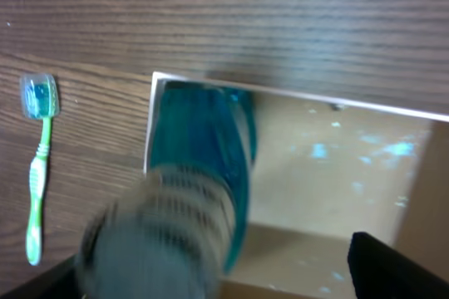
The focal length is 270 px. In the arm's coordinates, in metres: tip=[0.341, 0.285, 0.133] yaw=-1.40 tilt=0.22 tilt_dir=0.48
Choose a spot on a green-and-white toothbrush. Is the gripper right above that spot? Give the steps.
Green-and-white toothbrush: at (37, 83)
Where the gripper would land: (247, 155)
Offset right in the image ~ -0.168 m
Offset up in the image ~ 0.058 m
Image right, in the arm's axes = (cos(yaw), sin(yaw)) = (cos(-1.40), sin(-1.40)) = (0.170, -0.985)
Image up, in the arm's axes = (-sin(yaw), cos(yaw)) = (0.985, 0.170)
Move = offset right * image right + offset up * image up = -0.168 * (0.170, -0.985) + 0.058 * (0.985, 0.170) = (0.029, 0.175) m
New position = tip + move = (0.341, 0.285) + (0.029, 0.175) = (0.370, 0.460) m
Distance to move = sqrt(0.029**2 + 0.175**2) = 0.177 m
Lined up (within 0.02 m)? 0.177 >= 0.02, so no
